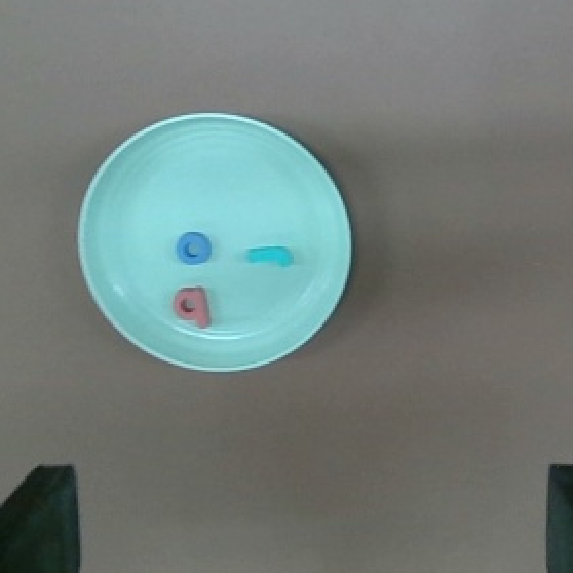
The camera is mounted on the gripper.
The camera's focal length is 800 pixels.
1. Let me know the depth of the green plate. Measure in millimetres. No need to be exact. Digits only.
601
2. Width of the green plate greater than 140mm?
Yes
